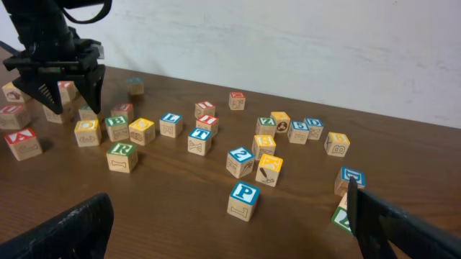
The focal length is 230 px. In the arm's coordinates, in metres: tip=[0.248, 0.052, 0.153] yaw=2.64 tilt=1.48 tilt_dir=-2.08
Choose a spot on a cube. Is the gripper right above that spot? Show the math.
Cube: pixel (243, 195)
Where the gripper would land: below the image
Error right in the image ≈ 0.027 m
Error up in the image ≈ 0.134 m
Image right, in the arm's axes = (cos(yaw), sin(yaw)) = (cos(2.64), sin(2.64)) = (-0.877, 0.481)
Image up, in the arm's axes = (-sin(yaw), cos(yaw)) = (-0.481, -0.877)
Move = error right × image right + error up × image up = 0.027 × (-0.877, 0.481) + 0.134 × (-0.481, -0.877) = (-0.088, -0.105) m
Target = tip + move = (0.248, 0.052) + (-0.088, -0.105) = (0.160, -0.053) m
Length of the move = √((-0.088)² + (-0.105)²) = 0.137 m
Lined up (within 0.02 m)? 0.137 ≥ 0.02, so no
